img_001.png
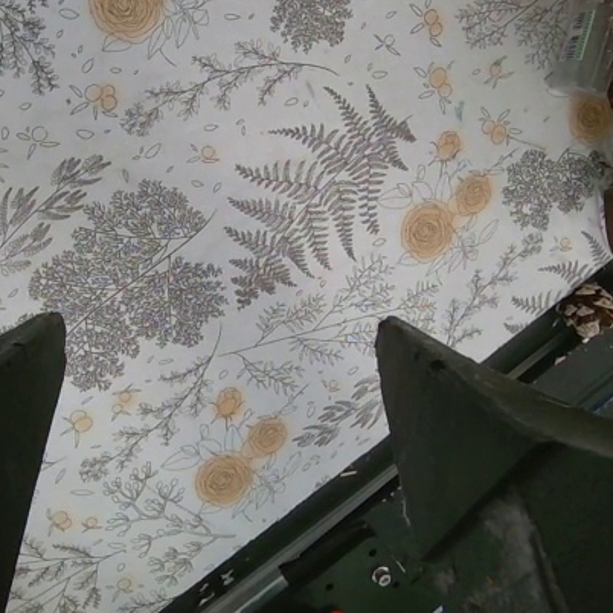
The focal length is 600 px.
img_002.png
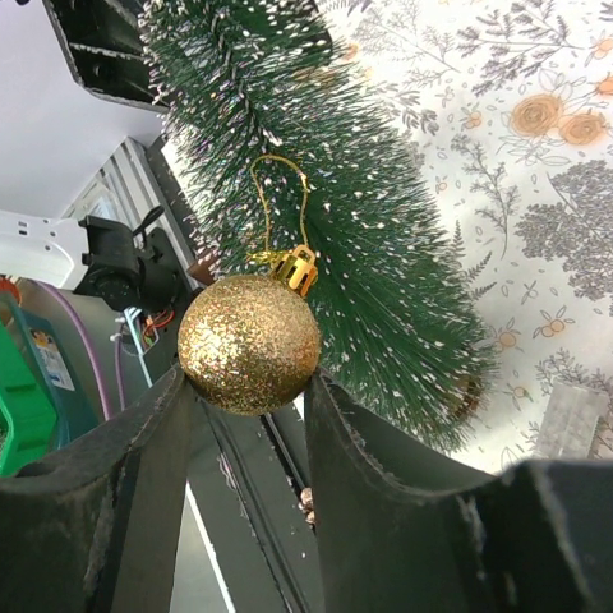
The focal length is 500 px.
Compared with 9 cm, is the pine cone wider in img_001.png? No
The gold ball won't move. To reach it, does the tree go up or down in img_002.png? Down
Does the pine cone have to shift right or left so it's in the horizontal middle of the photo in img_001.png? Left
